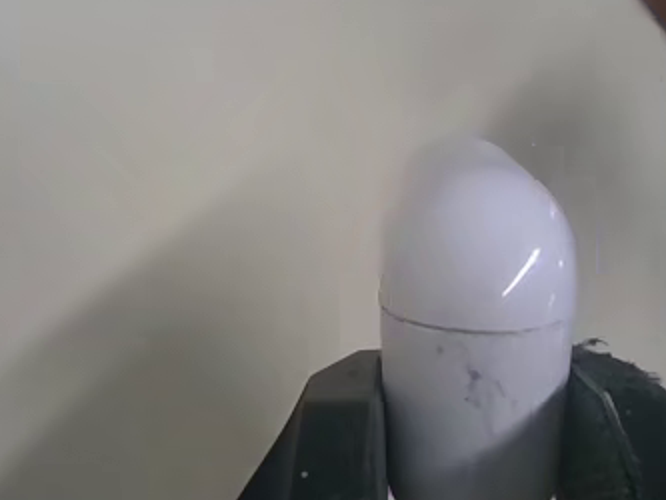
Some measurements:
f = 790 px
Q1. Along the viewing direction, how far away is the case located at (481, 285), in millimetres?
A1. The depth is 73 millimetres.

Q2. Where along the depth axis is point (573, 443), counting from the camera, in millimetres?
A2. It's about 77 millimetres away.

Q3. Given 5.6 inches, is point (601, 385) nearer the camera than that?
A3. yes

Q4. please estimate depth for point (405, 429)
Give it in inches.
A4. Maybe 3.1 inches.

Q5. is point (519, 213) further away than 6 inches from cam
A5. no

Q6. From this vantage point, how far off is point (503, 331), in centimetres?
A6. 7.3 centimetres, roughly.

